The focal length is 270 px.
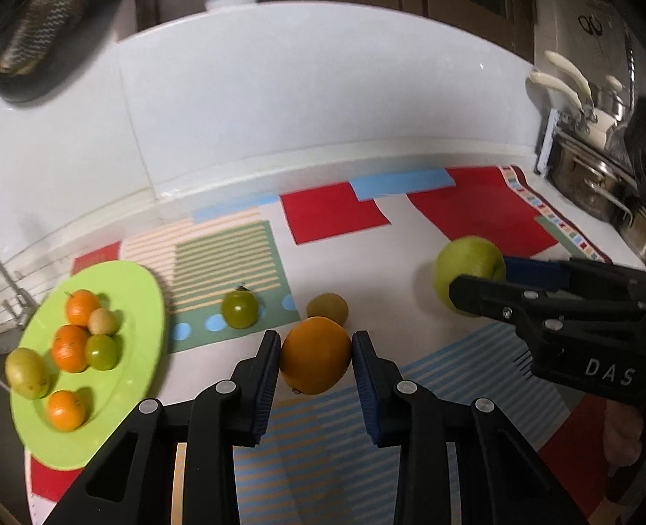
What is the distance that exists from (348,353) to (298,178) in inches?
9.24

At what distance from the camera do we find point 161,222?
271mm

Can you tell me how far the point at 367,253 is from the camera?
24.0 cm

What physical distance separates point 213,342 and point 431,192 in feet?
0.982

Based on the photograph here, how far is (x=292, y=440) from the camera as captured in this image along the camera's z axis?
12.3cm

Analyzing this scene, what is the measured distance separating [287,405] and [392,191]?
26.7cm

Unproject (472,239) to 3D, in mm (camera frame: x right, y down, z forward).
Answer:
(87, -14, 136)

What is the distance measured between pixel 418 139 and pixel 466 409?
357 millimetres

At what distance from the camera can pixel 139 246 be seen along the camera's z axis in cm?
24.9

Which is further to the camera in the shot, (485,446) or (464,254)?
(464,254)

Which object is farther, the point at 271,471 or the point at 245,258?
the point at 245,258

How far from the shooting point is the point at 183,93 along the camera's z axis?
204mm

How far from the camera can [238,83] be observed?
22.0cm

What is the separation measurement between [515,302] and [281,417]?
0.449ft

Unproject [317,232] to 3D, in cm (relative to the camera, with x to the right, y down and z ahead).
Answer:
(-0.5, -2.9, 26.2)

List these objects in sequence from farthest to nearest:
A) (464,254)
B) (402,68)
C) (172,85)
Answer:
(402,68), (172,85), (464,254)

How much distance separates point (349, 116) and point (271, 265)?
20.3cm

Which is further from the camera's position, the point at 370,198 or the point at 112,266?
the point at 370,198

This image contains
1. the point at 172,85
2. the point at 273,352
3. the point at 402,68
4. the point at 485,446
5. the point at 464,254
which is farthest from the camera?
the point at 402,68

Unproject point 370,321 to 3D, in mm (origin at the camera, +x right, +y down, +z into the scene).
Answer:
(35, 43, 185)

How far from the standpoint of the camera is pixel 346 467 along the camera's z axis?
11.1 cm

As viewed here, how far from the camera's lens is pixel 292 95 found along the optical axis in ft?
0.813

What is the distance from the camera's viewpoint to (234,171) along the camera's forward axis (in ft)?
0.923
